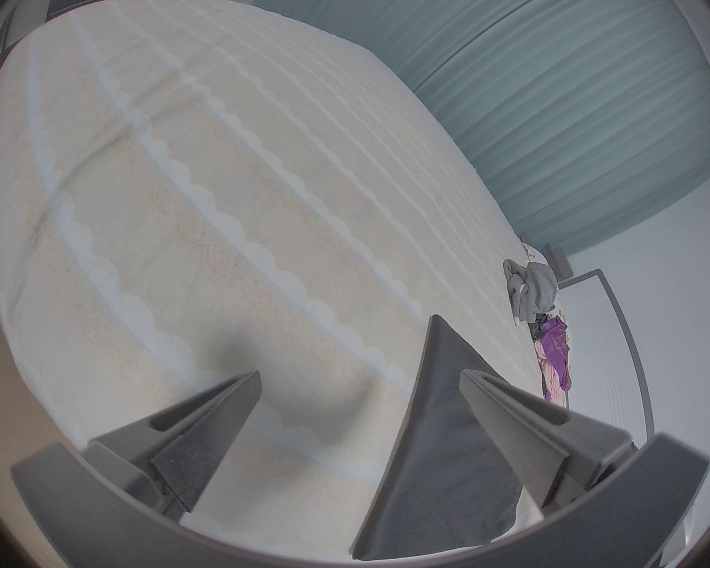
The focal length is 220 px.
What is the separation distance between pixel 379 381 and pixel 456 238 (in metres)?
0.31

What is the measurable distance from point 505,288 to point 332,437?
1.793 feet

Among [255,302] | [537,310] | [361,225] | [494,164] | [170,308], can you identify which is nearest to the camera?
[170,308]

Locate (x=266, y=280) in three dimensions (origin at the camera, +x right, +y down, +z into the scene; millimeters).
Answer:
(-57, -2, 135)

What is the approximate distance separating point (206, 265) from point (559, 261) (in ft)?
6.57

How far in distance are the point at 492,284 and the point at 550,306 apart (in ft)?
1.13

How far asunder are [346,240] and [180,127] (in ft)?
0.56

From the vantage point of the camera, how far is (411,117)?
0.54m

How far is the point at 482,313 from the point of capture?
331mm

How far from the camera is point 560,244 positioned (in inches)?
51.51

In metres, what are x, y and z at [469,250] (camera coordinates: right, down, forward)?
(0.222, -0.064, 0.391)

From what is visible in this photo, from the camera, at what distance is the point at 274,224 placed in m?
0.15

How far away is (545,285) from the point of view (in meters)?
0.47

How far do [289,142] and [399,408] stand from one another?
0.870 feet

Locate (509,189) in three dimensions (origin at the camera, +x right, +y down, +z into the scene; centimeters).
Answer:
(108.3, -64.9, 123.7)

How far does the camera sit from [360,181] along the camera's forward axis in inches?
9.36

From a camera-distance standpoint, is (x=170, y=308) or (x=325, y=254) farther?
(x=325, y=254)

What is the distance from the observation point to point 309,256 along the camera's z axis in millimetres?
162

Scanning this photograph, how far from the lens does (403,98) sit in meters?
0.62

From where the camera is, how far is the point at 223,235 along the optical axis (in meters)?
0.12

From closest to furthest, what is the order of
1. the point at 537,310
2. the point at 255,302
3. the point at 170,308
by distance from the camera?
the point at 170,308 < the point at 255,302 < the point at 537,310

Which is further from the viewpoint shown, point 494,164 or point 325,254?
point 494,164
